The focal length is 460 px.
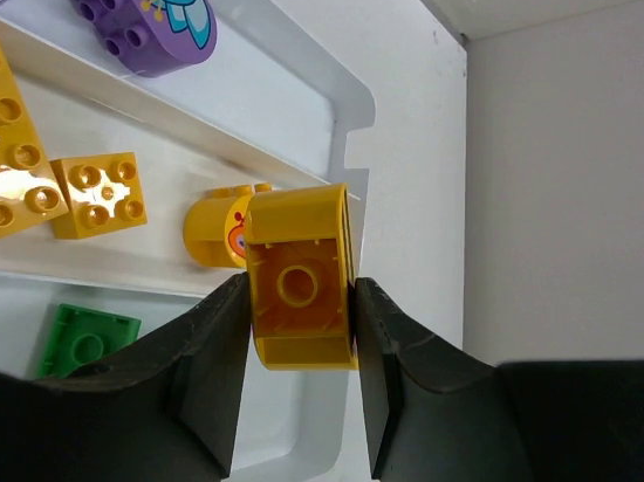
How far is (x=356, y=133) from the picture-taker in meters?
0.380

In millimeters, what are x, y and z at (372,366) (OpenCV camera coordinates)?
(11, 27, 98)

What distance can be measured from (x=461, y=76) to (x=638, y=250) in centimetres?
30.2

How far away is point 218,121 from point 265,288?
147 millimetres

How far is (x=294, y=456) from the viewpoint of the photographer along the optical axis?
306 millimetres

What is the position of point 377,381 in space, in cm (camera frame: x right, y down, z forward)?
(1.1, 2.8, 9.1)

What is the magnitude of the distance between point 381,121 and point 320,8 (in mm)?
116

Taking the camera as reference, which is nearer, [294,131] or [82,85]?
[82,85]

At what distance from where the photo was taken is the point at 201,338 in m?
0.092

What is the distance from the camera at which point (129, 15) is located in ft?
0.610

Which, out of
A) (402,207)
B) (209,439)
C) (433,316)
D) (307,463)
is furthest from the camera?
(433,316)

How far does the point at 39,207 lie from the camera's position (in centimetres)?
16.1

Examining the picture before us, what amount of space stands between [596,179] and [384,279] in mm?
325

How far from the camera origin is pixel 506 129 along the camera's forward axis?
24.33 inches

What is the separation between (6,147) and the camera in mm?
155

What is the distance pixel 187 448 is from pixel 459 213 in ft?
1.826

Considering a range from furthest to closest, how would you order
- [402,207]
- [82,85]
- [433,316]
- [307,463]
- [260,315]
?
[433,316] > [402,207] > [307,463] > [82,85] > [260,315]

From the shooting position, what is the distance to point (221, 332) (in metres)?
0.101

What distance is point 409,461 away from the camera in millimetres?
67

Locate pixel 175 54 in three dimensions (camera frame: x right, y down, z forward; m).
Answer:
(-0.064, -0.081, 0.197)

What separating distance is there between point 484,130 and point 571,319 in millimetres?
276

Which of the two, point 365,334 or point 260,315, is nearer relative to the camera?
point 365,334

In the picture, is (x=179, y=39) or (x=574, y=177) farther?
(x=574, y=177)
